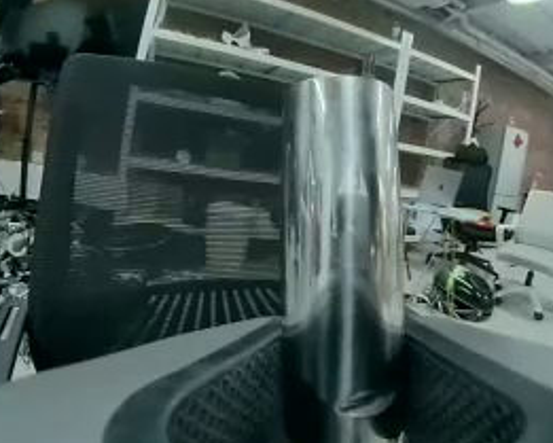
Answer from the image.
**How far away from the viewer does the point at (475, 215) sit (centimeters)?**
161 centimeters

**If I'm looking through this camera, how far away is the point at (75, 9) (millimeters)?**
1876 millimeters

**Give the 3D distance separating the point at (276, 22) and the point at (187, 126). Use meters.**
2.49 meters

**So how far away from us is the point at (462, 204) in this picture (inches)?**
111 inches

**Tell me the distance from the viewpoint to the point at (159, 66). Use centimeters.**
48 centimeters

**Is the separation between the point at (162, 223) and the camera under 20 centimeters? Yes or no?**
no

